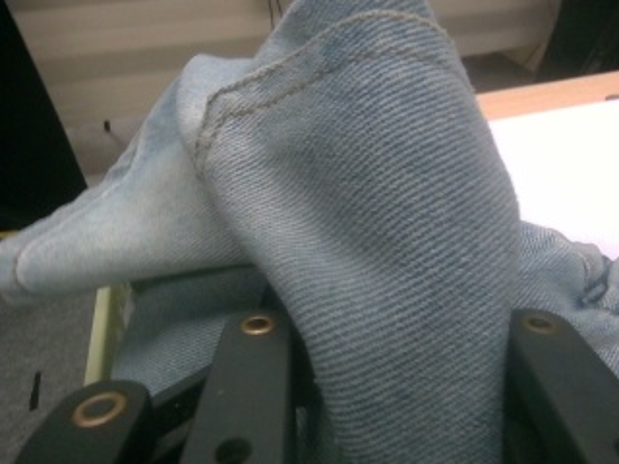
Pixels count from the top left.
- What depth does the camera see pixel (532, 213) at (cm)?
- roughly 35.2 cm
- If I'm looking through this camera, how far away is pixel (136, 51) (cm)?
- roughly 127.0 cm
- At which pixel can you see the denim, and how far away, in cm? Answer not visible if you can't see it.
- (380, 223), 6.4 cm
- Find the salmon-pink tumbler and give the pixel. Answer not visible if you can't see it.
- not visible
